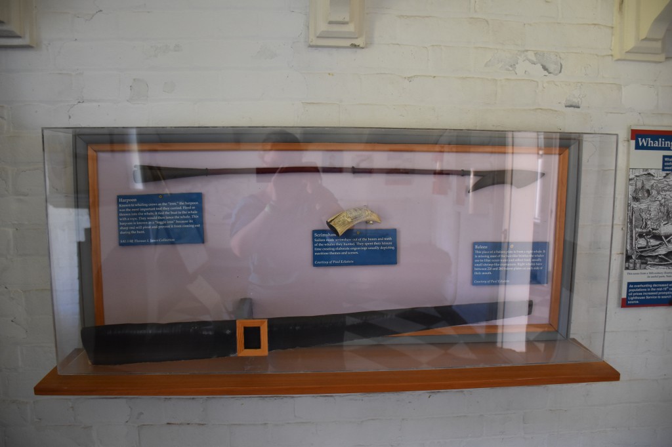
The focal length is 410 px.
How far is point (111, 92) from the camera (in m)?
1.009
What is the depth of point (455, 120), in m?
1.062
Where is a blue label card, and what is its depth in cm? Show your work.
Pixel: (160, 219)
Opposite edges: (117, 220), (202, 217)
Size in pixels = √((202 - 117)² + (220 - 217)²) = 85 px
Actual size ≈ 19.8 cm
Distance from the camera = focal length × actual size / size in pixels = 410 × 19.8 / 85 = 95.5 cm
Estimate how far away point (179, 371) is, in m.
0.914
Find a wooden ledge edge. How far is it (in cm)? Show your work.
Pixel: (328, 381)
Opposite edges: (33, 389), (618, 373)
Size in pixels = √((618 - 33)² + (389 - 373)²) = 585 px
Actual size ≈ 126.5 cm
Distance from the camera = focal length × actual size / size in pixels = 410 × 126.5 / 585 = 88.7 cm
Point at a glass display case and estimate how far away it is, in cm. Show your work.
Pixel: (326, 260)
Opposite edges: (52, 264), (608, 256)
Size in pixels = √((608 - 52)² + (264 - 256)²) = 556 px
Actual size ≈ 132.2 cm
Distance from the camera = focal length × actual size / size in pixels = 410 × 132.2 / 556 = 97.5 cm
